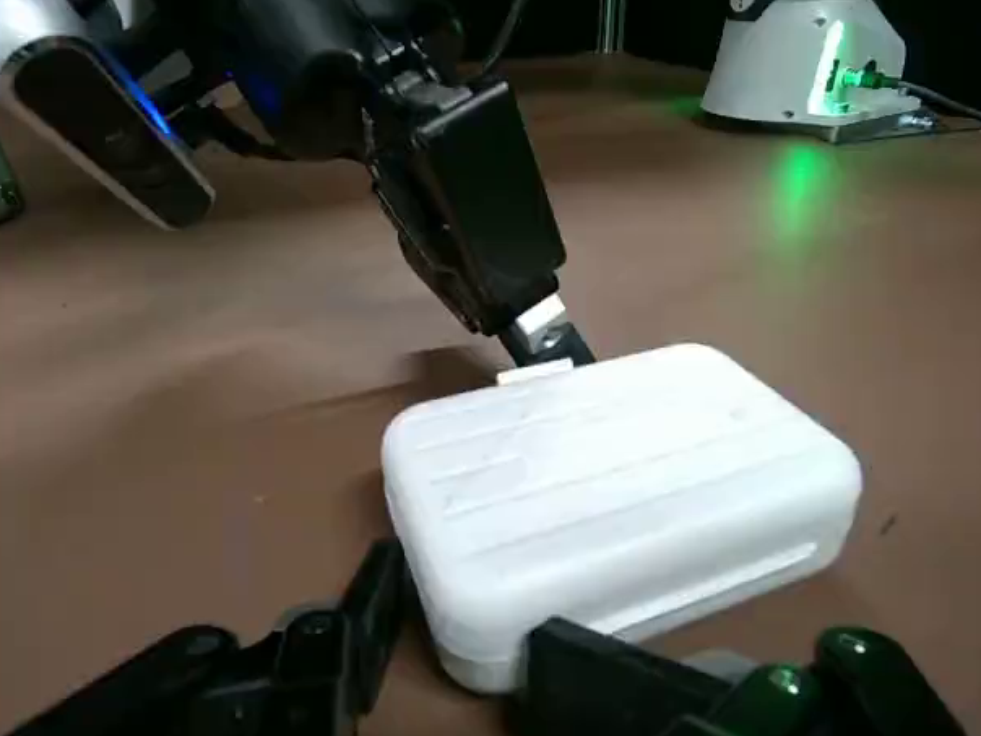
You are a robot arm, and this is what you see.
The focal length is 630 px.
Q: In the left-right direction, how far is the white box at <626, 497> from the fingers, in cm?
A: Right: 3.3 centimeters
